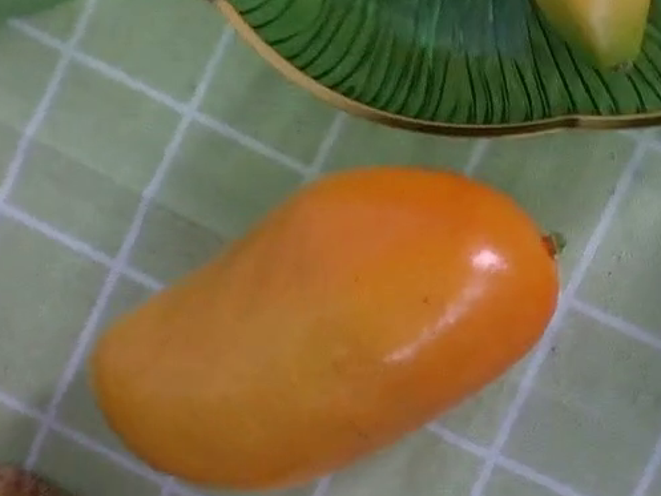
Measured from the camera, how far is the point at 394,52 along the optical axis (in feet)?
1.02

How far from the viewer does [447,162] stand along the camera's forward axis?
335 millimetres

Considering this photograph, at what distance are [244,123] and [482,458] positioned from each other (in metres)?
0.12

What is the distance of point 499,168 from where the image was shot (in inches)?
13.15

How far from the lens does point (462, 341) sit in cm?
28.0

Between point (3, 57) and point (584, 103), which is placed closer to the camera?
point (584, 103)

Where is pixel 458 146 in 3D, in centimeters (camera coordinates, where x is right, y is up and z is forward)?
(3.6, 2.8, 33.6)

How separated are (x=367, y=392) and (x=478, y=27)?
10.0 cm

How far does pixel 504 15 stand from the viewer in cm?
31.1

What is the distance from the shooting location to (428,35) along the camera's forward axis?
31.5 centimetres

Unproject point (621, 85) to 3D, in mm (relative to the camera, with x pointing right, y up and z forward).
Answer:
(72, 40, 291)

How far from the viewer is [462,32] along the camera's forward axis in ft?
1.03

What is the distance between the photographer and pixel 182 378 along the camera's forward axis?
0.30 m

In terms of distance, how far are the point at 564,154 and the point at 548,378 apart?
63 millimetres

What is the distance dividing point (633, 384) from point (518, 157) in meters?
0.07

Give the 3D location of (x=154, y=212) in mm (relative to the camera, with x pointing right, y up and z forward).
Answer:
(-51, 11, 365)

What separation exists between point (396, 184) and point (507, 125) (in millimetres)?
32

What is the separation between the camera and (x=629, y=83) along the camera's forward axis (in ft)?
0.96
